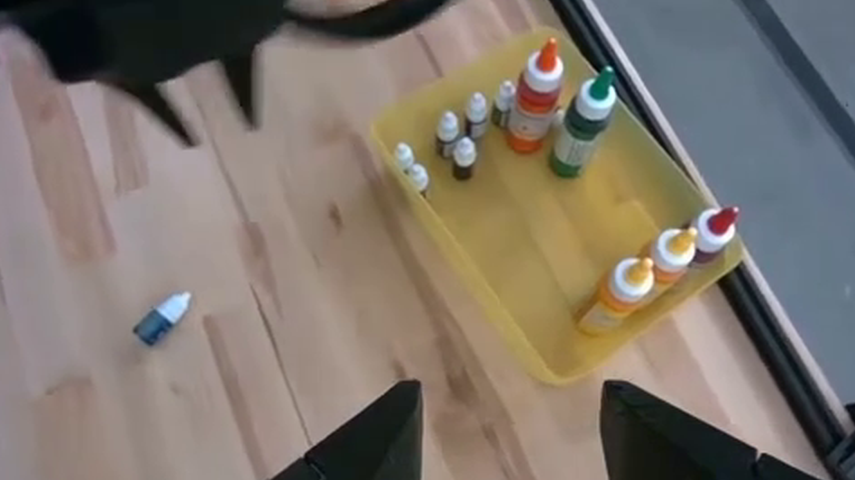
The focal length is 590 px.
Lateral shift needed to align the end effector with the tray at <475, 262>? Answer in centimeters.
left: 0.4 cm
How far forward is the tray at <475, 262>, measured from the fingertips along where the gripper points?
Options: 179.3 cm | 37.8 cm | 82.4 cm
37.8 cm
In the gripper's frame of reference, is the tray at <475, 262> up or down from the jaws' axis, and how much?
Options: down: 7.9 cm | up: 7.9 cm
down: 7.9 cm
